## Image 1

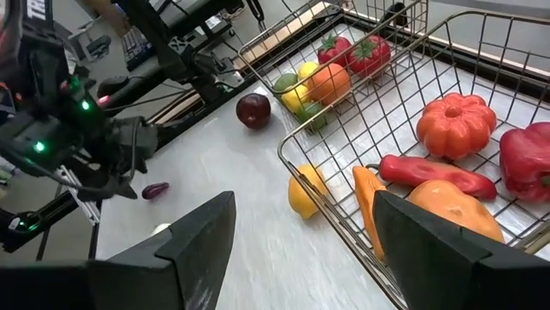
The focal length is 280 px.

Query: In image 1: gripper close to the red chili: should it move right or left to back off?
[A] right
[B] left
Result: B
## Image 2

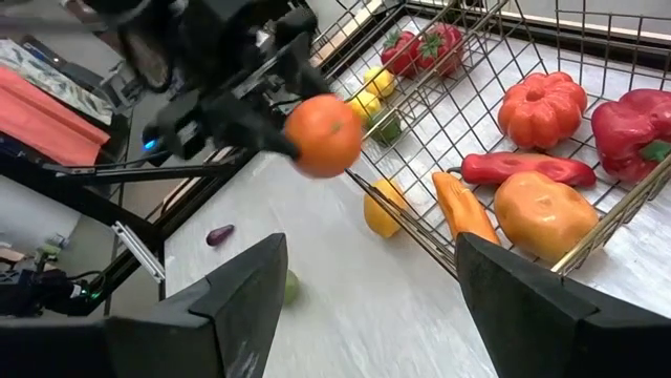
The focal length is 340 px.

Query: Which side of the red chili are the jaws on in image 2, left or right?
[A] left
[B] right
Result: A
